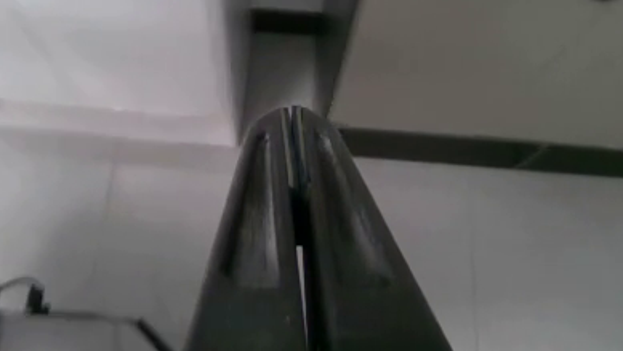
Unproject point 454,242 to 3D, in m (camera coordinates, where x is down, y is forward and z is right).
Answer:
(0.142, 1.172, 0.300)

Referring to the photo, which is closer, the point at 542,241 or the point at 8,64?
the point at 8,64

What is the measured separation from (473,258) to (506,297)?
0.337 ft

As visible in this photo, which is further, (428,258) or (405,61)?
(428,258)

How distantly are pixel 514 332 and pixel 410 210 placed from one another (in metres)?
0.33

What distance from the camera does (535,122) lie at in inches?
40.42

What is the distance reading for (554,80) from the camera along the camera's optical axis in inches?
34.75

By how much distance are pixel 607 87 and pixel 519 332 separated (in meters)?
0.54

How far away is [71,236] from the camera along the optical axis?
3.476 feet

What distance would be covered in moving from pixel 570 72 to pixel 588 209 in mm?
480

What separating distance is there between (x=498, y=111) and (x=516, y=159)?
260mm

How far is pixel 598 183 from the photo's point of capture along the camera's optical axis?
1.24 m

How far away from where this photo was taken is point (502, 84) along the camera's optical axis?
35.15 inches

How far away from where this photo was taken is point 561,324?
1.17 meters

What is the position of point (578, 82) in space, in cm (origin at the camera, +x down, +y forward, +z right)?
(-15.2, 89.1, 42.8)

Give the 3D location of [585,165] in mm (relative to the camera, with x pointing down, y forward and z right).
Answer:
(-24, 1214, 593)

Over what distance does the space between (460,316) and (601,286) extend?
318mm

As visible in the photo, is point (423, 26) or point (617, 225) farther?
point (617, 225)

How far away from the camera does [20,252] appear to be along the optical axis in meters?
1.04

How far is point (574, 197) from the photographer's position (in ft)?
4.03

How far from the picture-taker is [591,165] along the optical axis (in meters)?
1.21
